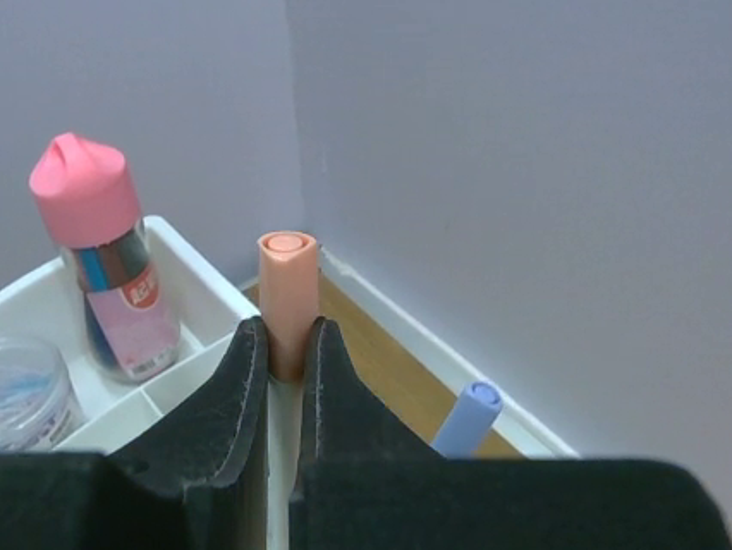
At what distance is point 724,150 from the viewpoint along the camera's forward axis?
35.4cm

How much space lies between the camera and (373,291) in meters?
0.709

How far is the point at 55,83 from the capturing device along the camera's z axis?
52.1cm

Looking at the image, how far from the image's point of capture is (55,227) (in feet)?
0.932

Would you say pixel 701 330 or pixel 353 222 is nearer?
pixel 701 330

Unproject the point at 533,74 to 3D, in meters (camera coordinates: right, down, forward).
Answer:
(0.106, -0.127, 0.431)

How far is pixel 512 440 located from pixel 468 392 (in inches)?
15.46

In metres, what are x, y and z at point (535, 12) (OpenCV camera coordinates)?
(0.102, -0.159, 0.409)

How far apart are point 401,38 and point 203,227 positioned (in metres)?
0.296

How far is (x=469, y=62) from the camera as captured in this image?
0.470m

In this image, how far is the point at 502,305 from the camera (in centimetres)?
56.1

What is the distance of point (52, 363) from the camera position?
0.973 ft

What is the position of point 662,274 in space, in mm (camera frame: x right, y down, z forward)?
(179, -1, 421)

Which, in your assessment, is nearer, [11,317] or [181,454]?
[181,454]

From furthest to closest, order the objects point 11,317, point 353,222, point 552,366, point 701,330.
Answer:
point 353,222 > point 552,366 > point 701,330 > point 11,317

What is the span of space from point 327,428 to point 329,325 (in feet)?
0.177

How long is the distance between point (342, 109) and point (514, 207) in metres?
0.207

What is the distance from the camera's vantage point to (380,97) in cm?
56.9

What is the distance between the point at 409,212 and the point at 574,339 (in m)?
0.185

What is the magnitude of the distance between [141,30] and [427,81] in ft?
0.792

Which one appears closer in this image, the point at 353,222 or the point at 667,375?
the point at 667,375

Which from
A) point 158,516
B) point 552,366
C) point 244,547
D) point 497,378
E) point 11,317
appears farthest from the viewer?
point 497,378

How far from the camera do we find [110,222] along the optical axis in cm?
28.7
